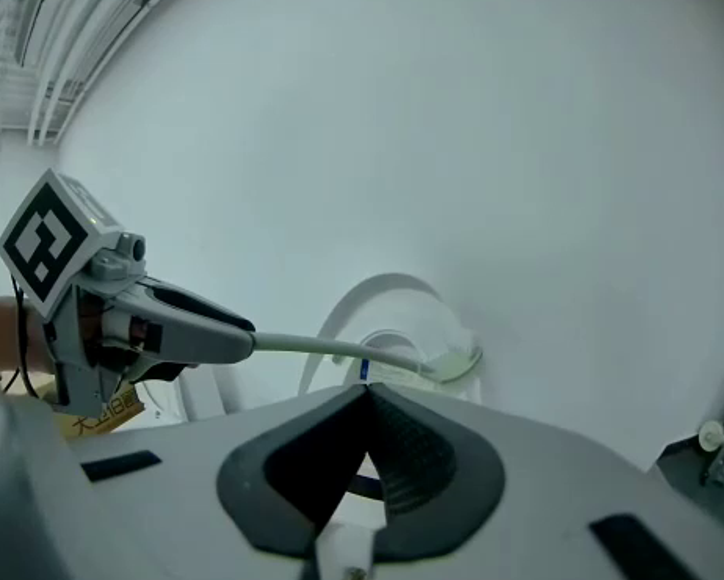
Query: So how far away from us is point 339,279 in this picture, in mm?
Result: About 627 mm.
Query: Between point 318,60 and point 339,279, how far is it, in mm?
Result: About 641 mm.
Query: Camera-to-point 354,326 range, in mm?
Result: About 529 mm.
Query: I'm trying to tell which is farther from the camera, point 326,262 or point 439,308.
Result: Point 326,262.
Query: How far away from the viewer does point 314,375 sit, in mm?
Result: About 535 mm.
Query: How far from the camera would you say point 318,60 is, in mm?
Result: About 493 mm.
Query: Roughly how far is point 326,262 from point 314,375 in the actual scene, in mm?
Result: About 289 mm.
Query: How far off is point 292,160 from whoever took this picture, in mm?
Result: About 588 mm.
